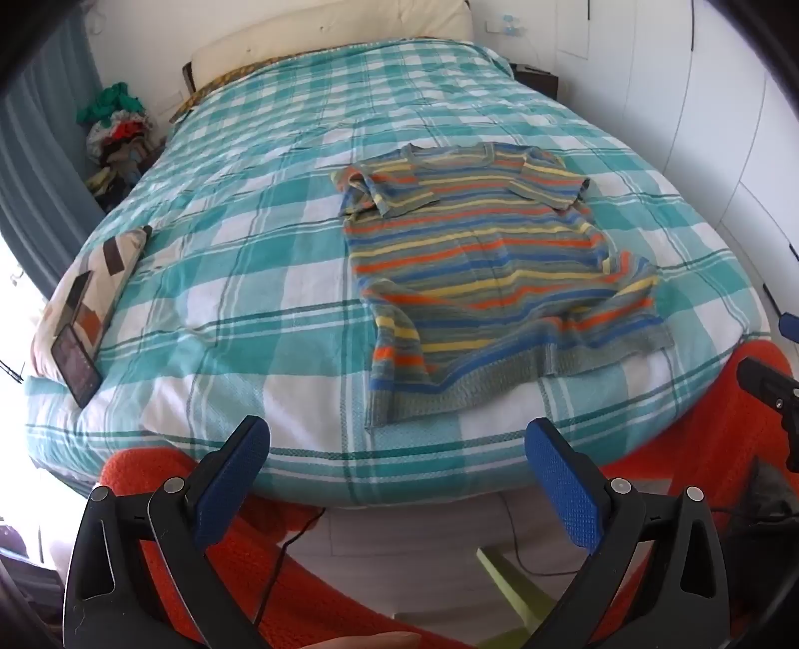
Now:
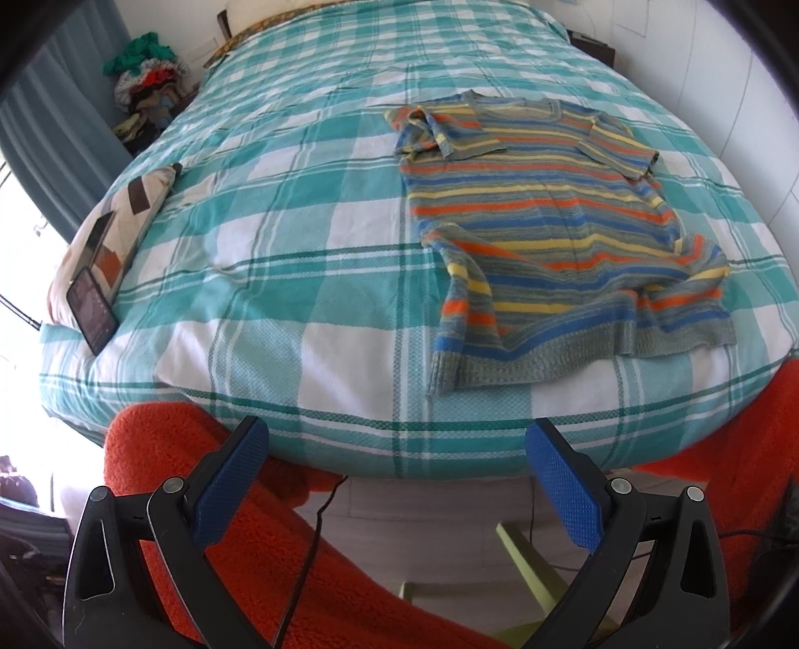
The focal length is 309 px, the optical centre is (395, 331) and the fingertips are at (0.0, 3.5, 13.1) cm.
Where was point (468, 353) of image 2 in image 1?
[400, 391]
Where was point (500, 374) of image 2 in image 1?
[429, 405]
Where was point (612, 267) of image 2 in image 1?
[534, 298]
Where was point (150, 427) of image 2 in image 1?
[139, 466]
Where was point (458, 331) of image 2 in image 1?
[386, 373]
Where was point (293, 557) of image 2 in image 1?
[265, 570]
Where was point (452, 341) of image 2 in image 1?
[382, 381]
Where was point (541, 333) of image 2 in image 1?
[463, 367]
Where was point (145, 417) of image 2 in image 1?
[134, 459]
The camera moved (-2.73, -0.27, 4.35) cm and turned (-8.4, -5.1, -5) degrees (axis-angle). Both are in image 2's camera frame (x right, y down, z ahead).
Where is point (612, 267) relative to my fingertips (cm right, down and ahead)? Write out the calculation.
Same point in image 1: (534, 298)
Lens distortion: too large to triangulate
Depth ≈ 24.0 cm
Right of the camera ≈ 20.9 cm
Down from the camera ≈ -6.2 cm
From the fingertips = (right, down, depth) − fingertips = (20.9, -6.2, 24.0) − (0.0, 3.5, 13.1) = (20.9, -9.7, 10.9) cm
Would closing now pinch that exact spot? no
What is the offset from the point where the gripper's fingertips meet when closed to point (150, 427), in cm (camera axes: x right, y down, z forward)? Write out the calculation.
Same point in image 1: (139, 466)
Lens distortion: too large to triangulate
Depth ≈ 17.6 cm
Right of the camera ≈ -19.2 cm
Down from the camera ≈ 7.5 cm
From the fingertips = (right, down, depth) − fingertips = (-19.2, 7.5, 17.6) − (0.0, 3.5, 13.1) = (-19.2, 4.0, 4.5) cm
Would closing now pinch that exact spot? no
